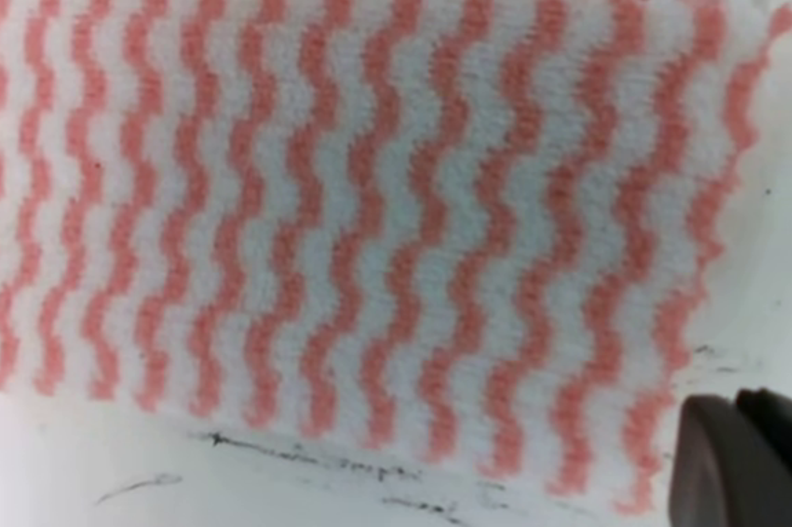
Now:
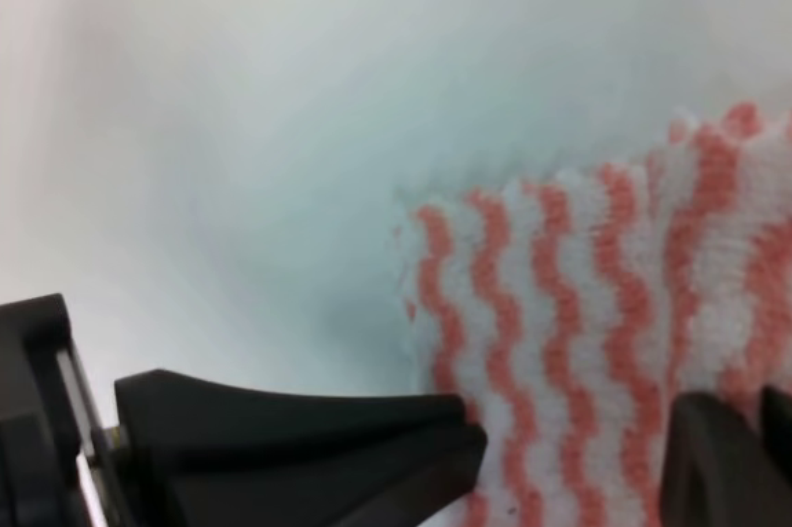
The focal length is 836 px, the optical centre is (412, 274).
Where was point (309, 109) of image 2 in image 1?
out of view
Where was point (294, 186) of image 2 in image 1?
out of view
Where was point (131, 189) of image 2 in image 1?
out of view
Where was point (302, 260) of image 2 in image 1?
out of view
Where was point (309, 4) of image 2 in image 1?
out of view
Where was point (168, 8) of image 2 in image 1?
out of view
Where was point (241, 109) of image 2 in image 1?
out of view
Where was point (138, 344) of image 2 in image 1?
out of view
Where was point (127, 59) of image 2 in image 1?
out of view
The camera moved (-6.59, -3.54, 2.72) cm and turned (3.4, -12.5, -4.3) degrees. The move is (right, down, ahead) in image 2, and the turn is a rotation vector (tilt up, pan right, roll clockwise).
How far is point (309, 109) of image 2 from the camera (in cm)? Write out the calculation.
In image 1: out of view, so can't triangulate
Depth by eye ≈ 22.6 cm
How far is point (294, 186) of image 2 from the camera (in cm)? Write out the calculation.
In image 1: out of view, so can't triangulate
Depth by eye ≈ 22.7 cm
